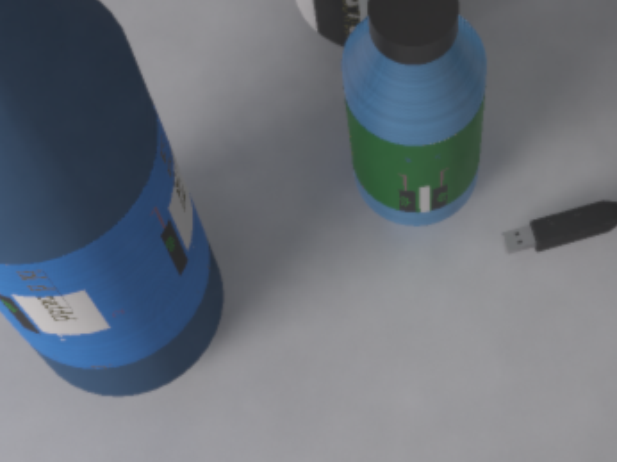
The estimated depth of the spot at (18, 207) from the camera is 379 millimeters.
The bottle seen at (2, 104) is at a depth of 356 millimeters.
The image puts the spot at (173, 188) at a depth of 452 millimeters.
The spot at (487, 0) appears at a camera distance of 604 millimeters.
